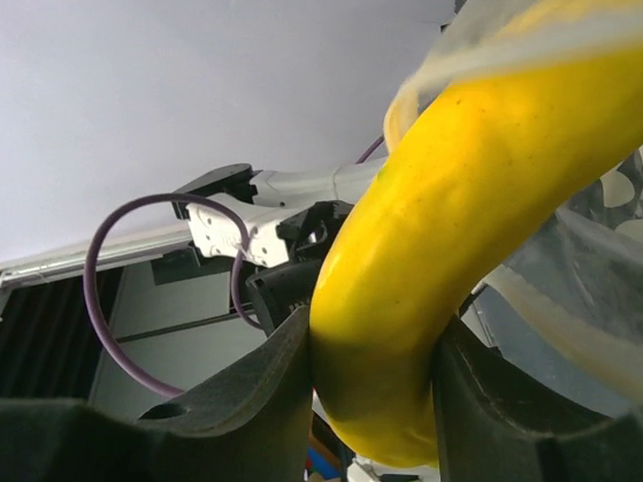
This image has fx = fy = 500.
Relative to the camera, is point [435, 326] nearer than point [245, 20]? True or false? true
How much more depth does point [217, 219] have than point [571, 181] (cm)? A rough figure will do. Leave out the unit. 46
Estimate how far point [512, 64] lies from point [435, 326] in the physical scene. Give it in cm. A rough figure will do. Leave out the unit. 6
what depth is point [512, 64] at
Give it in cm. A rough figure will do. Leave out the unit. 9
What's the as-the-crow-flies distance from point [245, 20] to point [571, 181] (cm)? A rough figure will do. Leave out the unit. 76
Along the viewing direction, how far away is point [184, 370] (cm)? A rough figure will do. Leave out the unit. 303
